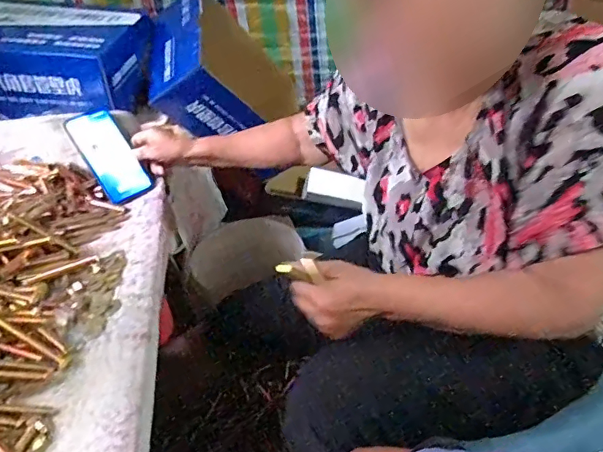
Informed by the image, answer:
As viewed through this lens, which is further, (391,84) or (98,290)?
(98,290)

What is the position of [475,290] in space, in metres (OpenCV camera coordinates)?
(0.184, 0.068, 0.503)

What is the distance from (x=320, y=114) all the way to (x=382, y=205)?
0.177m

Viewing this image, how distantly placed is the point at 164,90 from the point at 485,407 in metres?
0.903

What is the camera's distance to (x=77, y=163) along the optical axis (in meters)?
0.832

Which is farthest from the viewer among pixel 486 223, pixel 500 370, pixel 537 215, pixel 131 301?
pixel 500 370

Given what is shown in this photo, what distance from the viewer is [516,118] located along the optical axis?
498 millimetres

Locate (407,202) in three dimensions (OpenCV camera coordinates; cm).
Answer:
(14.5, -3.2, 65.1)

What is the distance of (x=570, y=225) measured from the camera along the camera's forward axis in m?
0.459

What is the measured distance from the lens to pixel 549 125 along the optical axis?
46.9cm

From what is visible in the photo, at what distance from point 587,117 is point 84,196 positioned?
723mm

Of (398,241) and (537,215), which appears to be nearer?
(537,215)

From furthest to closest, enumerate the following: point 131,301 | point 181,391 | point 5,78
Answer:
point 5,78 > point 181,391 > point 131,301

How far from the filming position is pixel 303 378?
3.151 ft

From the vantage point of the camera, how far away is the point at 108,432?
491 millimetres

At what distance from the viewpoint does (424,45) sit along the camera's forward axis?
0.531m

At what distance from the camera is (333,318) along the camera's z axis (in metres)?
0.518

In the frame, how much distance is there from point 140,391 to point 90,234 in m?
0.318

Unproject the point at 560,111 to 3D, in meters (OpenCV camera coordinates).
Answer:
(0.251, -0.111, 0.456)

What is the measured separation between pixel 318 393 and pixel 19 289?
22.04 inches

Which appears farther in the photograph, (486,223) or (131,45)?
(131,45)

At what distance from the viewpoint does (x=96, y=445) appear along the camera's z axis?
1.577 ft

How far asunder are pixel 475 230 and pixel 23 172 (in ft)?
2.323
